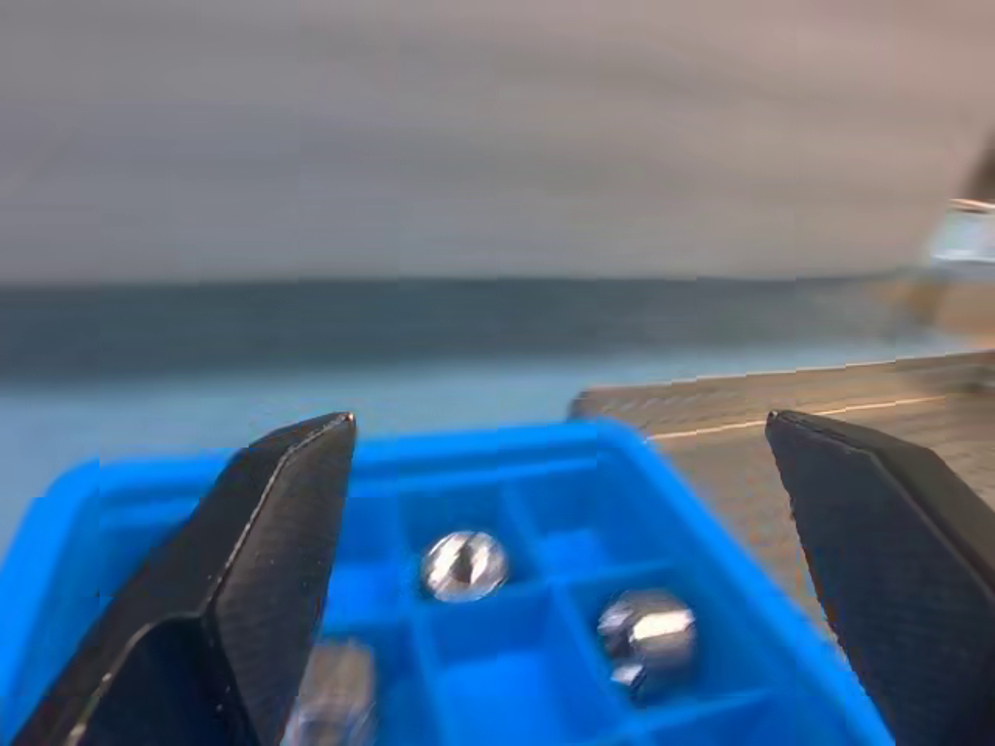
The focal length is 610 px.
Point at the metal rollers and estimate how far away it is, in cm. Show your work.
Location: (464, 563)
Edges: (422, 566), (507, 566)
Apparent span = 507 - 422 = 85 px
Physical span ≈ 3.5 cm
Distance from the camera = focal length * physical span / apparent span = 610 * 3.5 / 85 = 25.1 cm
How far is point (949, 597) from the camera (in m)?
0.063
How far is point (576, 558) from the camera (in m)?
0.268
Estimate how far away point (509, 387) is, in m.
0.424
